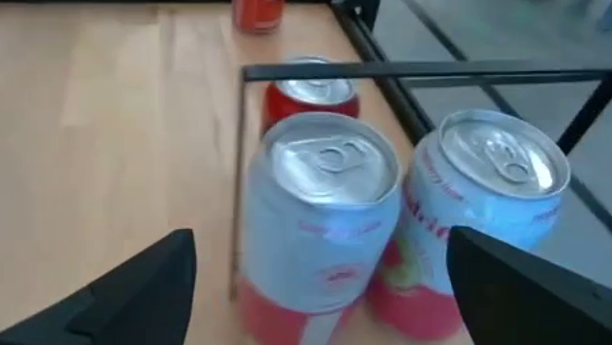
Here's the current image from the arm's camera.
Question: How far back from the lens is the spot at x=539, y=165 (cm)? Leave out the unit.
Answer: 18.9

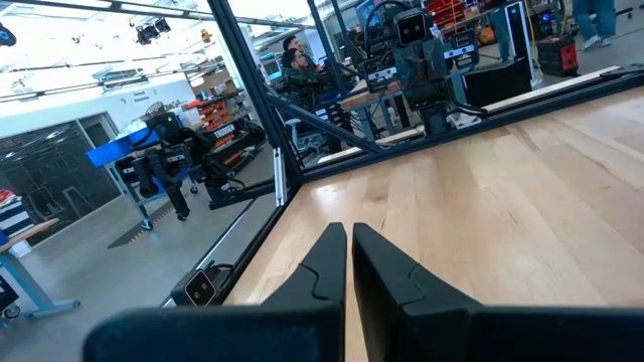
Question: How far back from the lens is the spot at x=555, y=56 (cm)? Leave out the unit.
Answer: 335.9

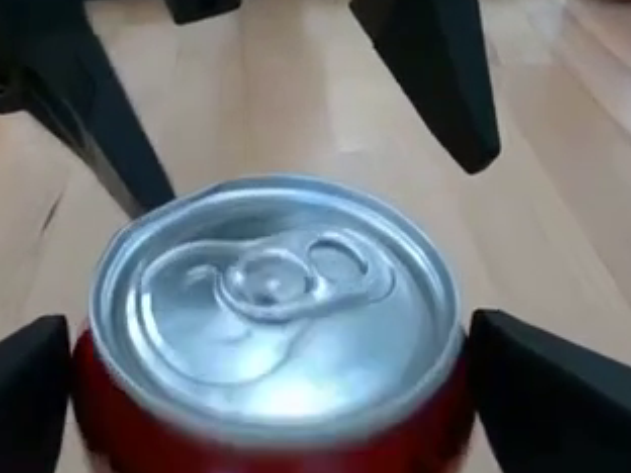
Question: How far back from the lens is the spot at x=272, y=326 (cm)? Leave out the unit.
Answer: 9.4

